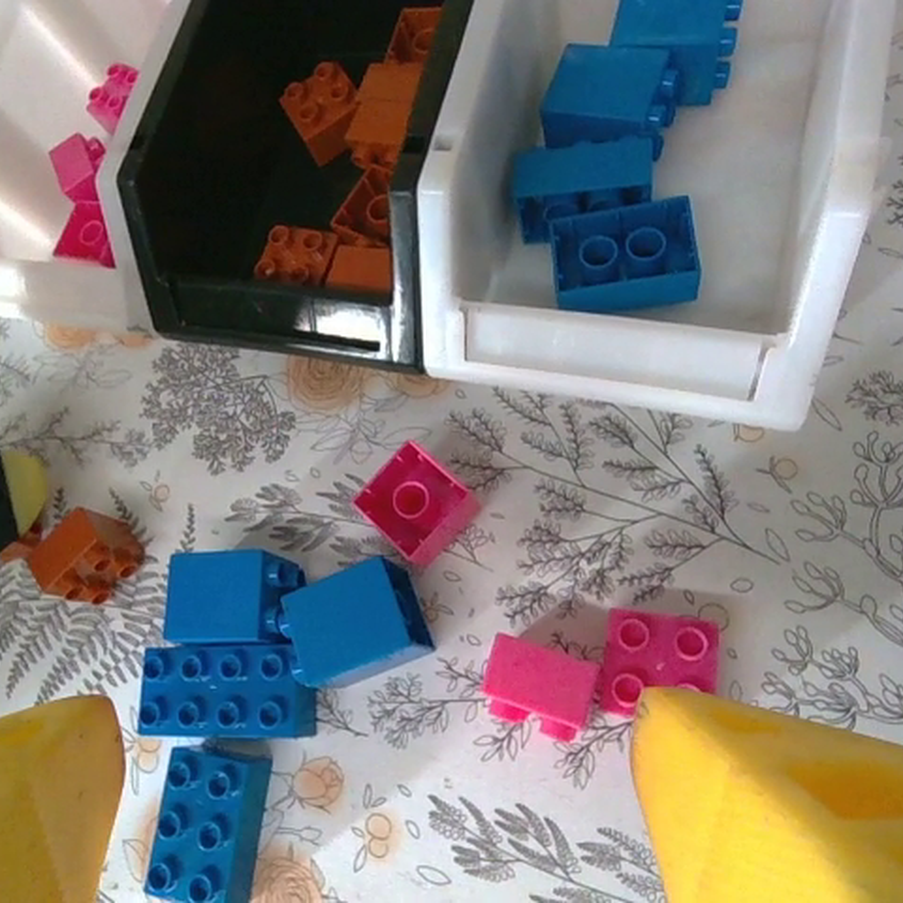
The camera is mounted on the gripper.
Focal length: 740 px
Prompt: How far is the orange-brown lego brick located at [93, 550] from my fingertips (inches)? Reply in plain English.
Response: Close to 9 inches.

Prompt: how much further does the gripper need to advance to be level with the pink brick located at [414, 503]
(in inches) Reply in plain English.
Response: 6 inches.

Prompt: tcp to the blue brick located at [215, 798] along the approach axis, how far
(in inches) Reply in plain English.
Response: Estimated 4 inches.

Prompt: What vertical offset, in the gripper frame, lies between the blue brick located at [215, 798] and the gripper's approach axis (inches)? Reply in plain English.
Response: Around 5 inches down, I think.

Prompt: Sideways, where's the blue brick located at [215, 798] compared to the fingertips (inches)? Reply in plain English.
Response: Looks like 2 inches to the left.

